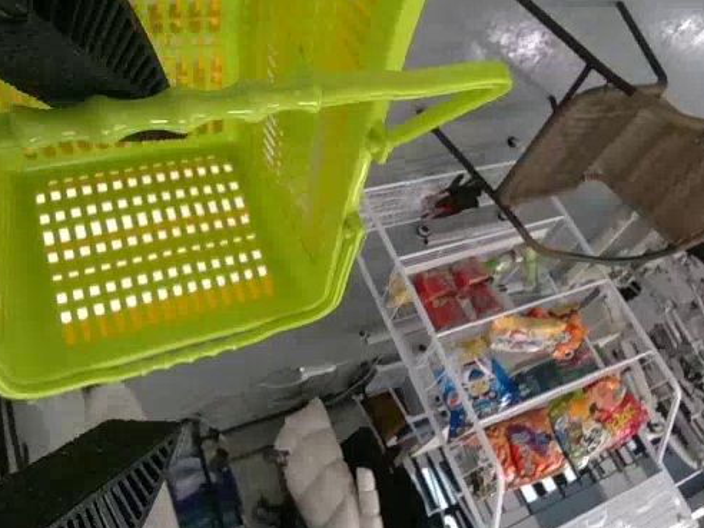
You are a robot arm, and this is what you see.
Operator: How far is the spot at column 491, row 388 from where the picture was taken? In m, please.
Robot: 1.727 metres
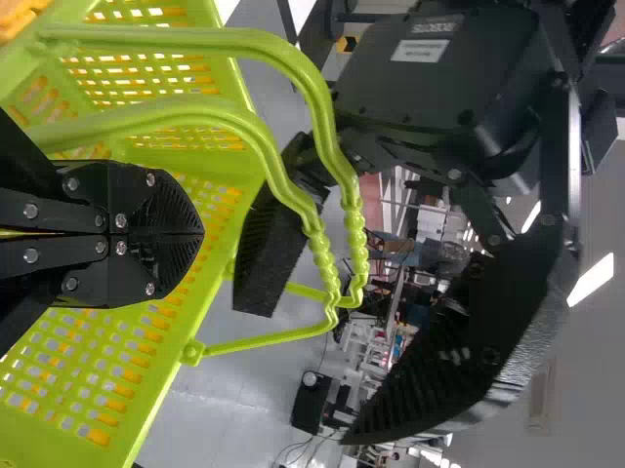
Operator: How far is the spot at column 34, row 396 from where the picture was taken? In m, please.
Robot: 0.326 metres
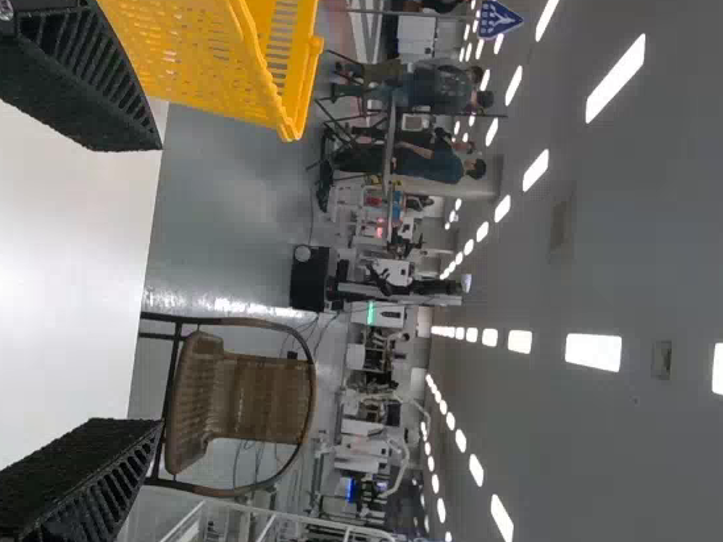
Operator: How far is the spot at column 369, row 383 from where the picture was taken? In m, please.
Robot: 8.418 metres
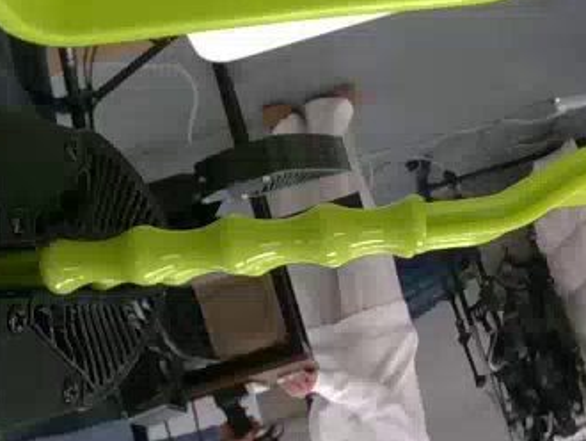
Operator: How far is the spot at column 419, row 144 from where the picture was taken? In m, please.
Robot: 3.177 metres
